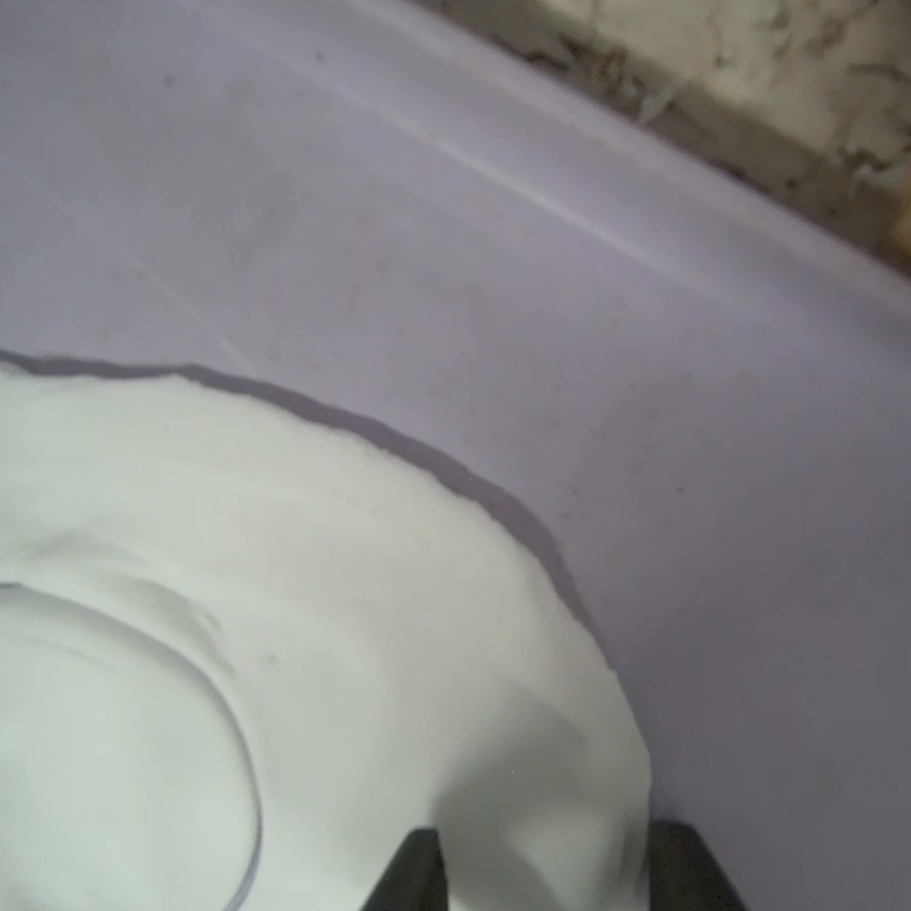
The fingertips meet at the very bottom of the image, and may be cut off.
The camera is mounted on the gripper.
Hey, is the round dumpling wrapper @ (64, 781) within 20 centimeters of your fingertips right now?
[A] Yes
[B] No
[A] Yes
